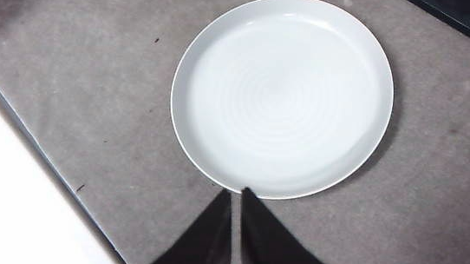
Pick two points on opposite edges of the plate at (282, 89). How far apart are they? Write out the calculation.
True size: about 18.5 cm
Edge pixels: (171, 97), (392, 97)
Apparent size = 392 - 171 = 221 px
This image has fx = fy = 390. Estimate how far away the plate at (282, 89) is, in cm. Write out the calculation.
Depth = focal length * true size / apparent size = 390 * 18.5 / 221 = 32.6 cm
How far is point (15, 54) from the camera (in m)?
0.428
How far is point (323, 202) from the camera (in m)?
0.302
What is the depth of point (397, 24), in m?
0.346
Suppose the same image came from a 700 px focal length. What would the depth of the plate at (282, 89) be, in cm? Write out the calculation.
Depth = focal length * true size / apparent size = 700 * 18.5 / 221 = 58.6 cm
